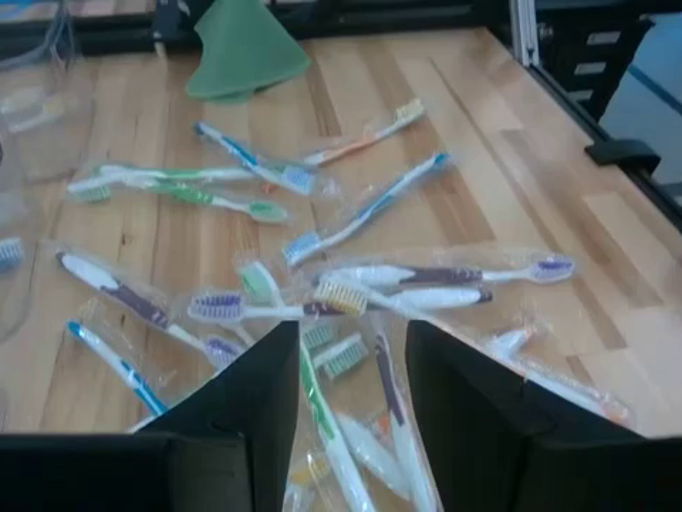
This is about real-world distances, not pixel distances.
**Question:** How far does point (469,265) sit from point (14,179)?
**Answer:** 38.5 centimetres.

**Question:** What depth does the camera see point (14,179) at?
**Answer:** 38.3 centimetres.

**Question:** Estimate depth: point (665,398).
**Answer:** 27.0 centimetres.

